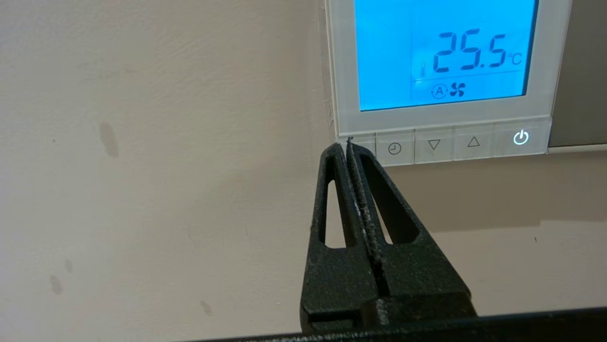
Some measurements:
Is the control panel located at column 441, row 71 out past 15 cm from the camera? no
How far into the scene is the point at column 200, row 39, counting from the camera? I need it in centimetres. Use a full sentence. Measured from the camera, the point at column 200, row 39 is 12.6 cm away.
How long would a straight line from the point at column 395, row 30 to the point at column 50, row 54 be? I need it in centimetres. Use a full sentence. A string stretched from the point at column 395, row 30 to the point at column 50, row 54 would measure 14.5 cm.
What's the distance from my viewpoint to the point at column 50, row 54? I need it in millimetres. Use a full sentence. Relative to the camera, the point at column 50, row 54 sits at a depth of 131 mm.
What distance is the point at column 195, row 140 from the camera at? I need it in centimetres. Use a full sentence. The distance from the camera to the point at column 195, row 140 is 14.1 cm.
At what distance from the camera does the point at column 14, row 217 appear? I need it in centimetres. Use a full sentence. Seen from the camera, the point at column 14, row 217 lies at a depth of 15.9 cm.
